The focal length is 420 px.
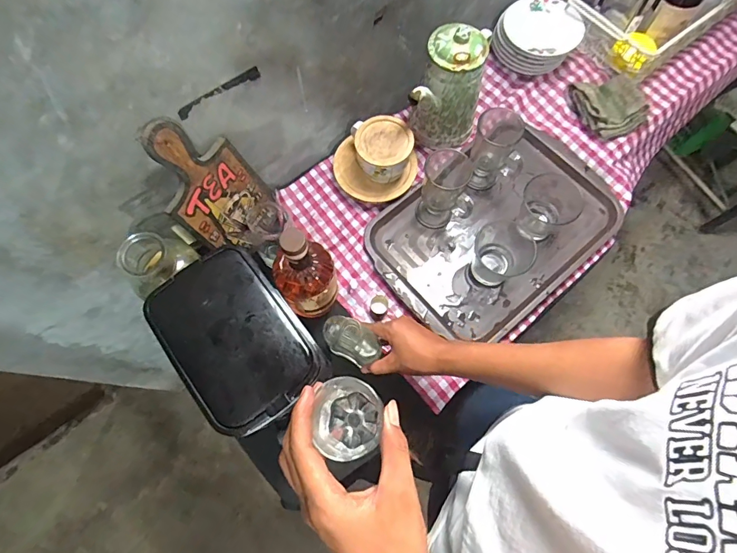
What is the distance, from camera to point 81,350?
84.0 centimetres

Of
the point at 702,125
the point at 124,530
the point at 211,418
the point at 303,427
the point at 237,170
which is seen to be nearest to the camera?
the point at 303,427

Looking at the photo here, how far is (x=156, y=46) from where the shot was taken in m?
0.452

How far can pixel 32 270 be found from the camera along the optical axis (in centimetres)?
59.8

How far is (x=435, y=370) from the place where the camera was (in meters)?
0.553

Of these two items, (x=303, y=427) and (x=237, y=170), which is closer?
(x=303, y=427)

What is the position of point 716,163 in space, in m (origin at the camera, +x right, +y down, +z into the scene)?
(1.325, -0.433, 1.596)

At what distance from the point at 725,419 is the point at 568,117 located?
30.13 inches

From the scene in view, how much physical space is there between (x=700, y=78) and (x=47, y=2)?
109.2 centimetres

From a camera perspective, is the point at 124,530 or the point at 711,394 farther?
the point at 124,530

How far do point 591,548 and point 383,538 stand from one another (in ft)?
0.394

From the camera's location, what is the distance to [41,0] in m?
0.362

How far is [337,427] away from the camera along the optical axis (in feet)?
1.135

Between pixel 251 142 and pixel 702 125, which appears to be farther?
pixel 702 125

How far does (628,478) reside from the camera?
0.257 m

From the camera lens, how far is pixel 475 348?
53.2cm

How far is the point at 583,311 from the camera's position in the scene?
5.009 ft

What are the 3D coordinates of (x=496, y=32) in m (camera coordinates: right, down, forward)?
(0.252, -0.478, 0.812)

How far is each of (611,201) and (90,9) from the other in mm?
845

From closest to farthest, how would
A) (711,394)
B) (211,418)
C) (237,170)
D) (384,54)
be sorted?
(711,394) < (211,418) < (237,170) < (384,54)

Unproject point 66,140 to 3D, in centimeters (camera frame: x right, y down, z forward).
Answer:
(-34.9, -15.7, 47.3)

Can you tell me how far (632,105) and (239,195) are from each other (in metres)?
0.747

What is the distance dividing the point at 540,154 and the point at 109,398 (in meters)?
1.572
